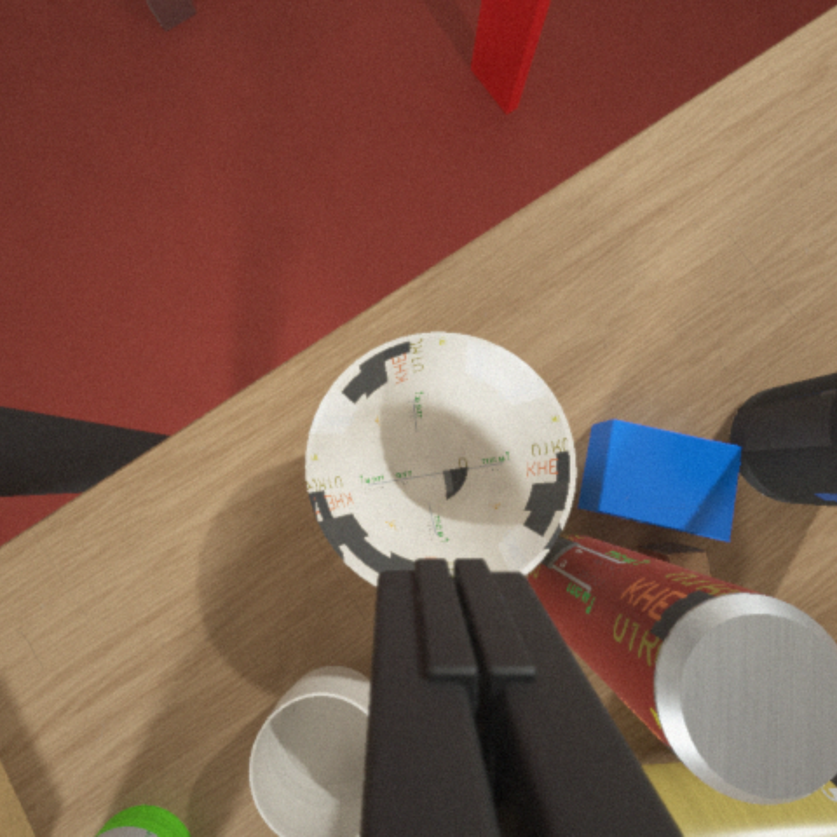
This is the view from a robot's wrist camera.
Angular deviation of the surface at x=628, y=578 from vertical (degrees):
0
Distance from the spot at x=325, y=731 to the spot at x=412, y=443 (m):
0.16
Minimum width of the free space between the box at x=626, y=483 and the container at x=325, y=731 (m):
0.15
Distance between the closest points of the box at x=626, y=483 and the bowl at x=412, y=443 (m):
0.04
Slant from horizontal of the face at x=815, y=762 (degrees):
0
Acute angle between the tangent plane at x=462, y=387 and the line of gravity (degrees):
30
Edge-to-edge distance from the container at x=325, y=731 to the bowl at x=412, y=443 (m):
0.06
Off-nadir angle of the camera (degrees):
8
